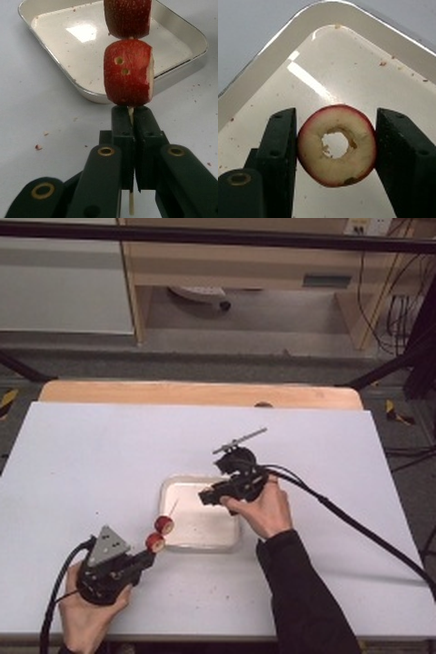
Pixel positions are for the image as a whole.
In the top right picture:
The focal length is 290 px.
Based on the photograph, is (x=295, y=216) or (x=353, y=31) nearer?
(x=295, y=216)

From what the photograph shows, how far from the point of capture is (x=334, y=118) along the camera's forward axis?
3.25 inches

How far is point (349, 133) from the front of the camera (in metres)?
0.083

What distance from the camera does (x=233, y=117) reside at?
19.4cm

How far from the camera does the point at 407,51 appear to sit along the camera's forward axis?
17.3cm

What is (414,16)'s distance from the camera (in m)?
0.193

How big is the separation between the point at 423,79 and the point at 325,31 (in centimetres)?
7.5

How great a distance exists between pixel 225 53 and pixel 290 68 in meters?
0.059

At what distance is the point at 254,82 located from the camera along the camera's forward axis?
7.61 inches

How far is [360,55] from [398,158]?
119 millimetres

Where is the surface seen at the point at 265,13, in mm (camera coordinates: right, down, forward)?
(-48, -74, 220)

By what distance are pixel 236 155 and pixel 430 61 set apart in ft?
0.435

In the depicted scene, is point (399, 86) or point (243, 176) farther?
point (399, 86)

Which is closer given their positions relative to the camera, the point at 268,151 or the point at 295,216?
the point at 268,151

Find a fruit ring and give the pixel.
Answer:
(336, 146)

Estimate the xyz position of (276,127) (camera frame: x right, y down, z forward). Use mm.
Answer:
(-16, 6, 87)

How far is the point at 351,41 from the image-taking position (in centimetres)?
19.4

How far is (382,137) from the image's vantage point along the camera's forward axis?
0.304 feet
